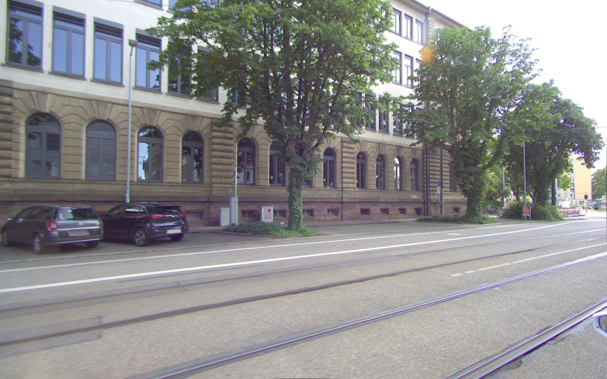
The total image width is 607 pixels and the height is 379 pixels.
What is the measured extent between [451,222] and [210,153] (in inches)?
678

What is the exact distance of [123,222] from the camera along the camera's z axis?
37.7 feet

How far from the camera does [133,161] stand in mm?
16270

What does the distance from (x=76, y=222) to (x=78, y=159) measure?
6787 millimetres

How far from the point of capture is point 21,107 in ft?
45.6

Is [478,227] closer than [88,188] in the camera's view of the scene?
No

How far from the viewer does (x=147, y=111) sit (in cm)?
1659

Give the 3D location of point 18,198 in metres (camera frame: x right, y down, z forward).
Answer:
(-12.55, 0.29, 13.58)

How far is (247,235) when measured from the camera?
13.9 metres

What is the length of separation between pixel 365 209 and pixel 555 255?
1720 cm

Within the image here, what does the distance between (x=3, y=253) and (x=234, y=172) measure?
368 inches

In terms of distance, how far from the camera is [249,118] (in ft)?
53.7

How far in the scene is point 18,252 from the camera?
9.75 metres

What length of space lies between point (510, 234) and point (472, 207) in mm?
10379

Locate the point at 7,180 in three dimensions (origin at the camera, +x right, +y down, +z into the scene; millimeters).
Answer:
(-12969, -457, 13547)

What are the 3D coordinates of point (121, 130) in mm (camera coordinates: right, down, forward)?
(-9493, -3034, 16016)

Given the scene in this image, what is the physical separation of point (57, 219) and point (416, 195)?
26.5 meters

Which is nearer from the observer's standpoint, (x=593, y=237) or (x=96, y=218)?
(x=96, y=218)

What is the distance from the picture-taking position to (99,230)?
10.4m

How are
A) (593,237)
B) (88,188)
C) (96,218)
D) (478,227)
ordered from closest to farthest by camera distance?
1. (96,218)
2. (593,237)
3. (88,188)
4. (478,227)

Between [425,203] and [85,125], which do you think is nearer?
[85,125]

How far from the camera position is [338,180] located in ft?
78.5

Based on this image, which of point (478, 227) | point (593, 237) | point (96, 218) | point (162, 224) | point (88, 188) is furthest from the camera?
point (478, 227)
